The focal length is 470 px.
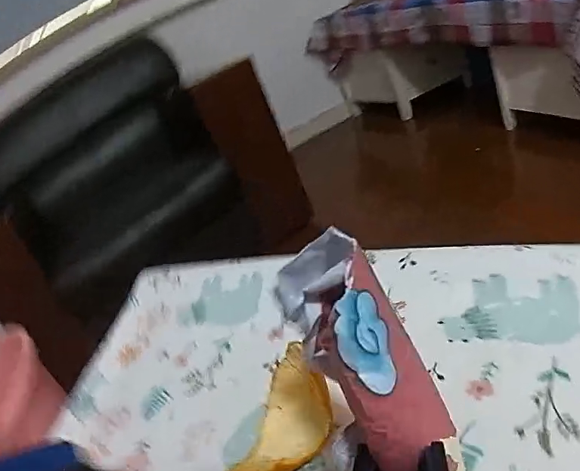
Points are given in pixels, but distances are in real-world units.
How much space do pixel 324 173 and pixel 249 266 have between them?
146.5 cm

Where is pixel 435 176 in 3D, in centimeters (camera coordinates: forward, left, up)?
(138.6, -43.6, 19.2)

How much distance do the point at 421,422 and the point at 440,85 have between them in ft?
6.975

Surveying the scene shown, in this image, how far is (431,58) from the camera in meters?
1.868

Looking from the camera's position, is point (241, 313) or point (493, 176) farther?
point (493, 176)

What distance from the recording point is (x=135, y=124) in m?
1.503

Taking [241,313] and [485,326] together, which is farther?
[241,313]

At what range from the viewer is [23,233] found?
1063 mm

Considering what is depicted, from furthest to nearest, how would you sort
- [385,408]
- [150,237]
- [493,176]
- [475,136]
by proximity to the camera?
[475,136], [493,176], [150,237], [385,408]

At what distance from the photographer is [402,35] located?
159.0 centimetres

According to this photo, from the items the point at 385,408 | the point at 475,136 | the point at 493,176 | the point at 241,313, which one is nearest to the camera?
the point at 385,408

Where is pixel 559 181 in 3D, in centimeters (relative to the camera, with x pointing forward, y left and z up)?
(111.4, -71.2, 18.0)

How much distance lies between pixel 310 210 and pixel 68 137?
2.885 feet

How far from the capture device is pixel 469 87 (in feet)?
6.558

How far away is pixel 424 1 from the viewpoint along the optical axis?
1410 millimetres

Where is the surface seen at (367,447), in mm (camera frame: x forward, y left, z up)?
(102, -17, -50)

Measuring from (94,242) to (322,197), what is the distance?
0.758 m

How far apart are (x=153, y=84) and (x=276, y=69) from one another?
62.9 cm

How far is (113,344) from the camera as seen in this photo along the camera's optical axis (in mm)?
312

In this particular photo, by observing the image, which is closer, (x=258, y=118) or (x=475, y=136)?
(x=258, y=118)

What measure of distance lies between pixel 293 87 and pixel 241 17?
0.414 meters

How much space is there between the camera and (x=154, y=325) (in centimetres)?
30.9

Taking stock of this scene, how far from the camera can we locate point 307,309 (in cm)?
10.6
